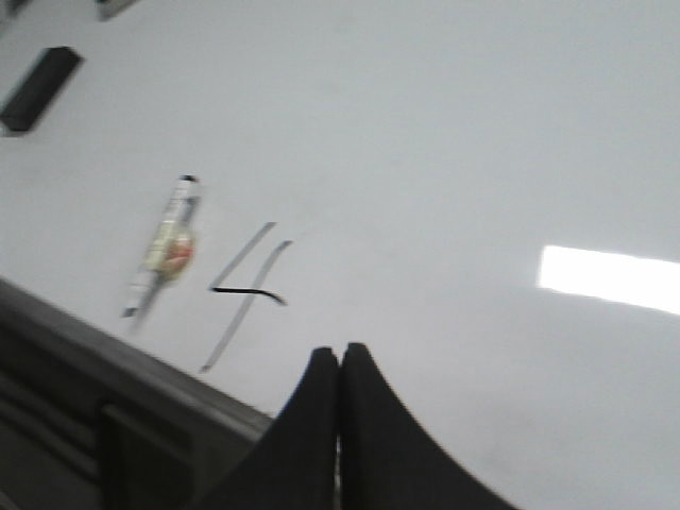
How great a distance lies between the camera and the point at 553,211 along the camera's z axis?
1.123 ft

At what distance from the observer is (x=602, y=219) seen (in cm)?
32.8

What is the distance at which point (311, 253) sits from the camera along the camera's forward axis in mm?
394

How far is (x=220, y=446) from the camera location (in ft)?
1.174

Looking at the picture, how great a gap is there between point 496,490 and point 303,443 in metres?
0.242

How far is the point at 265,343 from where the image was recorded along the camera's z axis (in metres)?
0.370

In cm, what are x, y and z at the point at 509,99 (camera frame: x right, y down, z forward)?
(12.5, -10.9, 39.6)

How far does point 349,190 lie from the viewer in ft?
1.343

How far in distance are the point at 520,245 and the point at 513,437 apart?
0.118 m

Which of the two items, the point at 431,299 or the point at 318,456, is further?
the point at 431,299

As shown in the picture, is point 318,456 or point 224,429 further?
point 224,429

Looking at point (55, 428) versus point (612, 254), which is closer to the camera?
point (612, 254)

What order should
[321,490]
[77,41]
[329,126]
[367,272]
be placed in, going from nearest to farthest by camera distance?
[321,490] < [367,272] < [329,126] < [77,41]

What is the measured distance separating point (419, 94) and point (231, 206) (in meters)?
0.185

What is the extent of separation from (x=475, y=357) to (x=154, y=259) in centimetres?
26.3

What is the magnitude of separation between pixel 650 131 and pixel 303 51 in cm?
31.7

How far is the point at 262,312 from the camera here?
38.3 centimetres

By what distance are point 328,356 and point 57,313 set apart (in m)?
0.438

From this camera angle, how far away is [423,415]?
0.309 meters

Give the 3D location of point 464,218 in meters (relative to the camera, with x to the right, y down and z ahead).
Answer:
(0.084, -0.018, 0.362)

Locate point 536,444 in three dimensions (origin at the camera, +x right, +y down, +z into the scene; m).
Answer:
(0.103, 0.108, 0.282)

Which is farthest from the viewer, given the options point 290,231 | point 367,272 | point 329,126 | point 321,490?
point 329,126

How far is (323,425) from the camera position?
0.267ft
